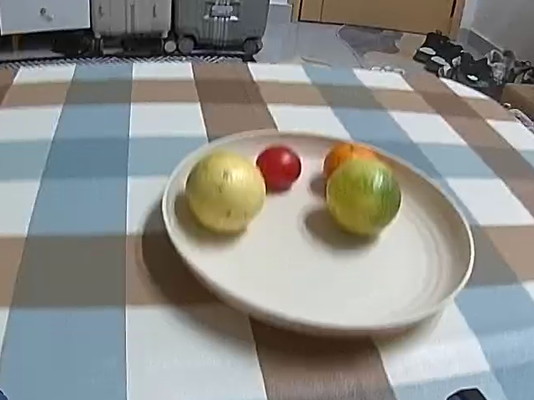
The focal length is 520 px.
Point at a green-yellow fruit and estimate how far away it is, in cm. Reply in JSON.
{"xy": [363, 197], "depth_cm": 36.6}
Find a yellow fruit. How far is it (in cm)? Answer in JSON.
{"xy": [225, 193], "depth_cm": 35.4}
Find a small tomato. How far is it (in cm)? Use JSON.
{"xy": [277, 167], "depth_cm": 42.6}
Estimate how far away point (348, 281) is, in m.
0.360
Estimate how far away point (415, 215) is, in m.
0.421
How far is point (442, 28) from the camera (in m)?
3.085
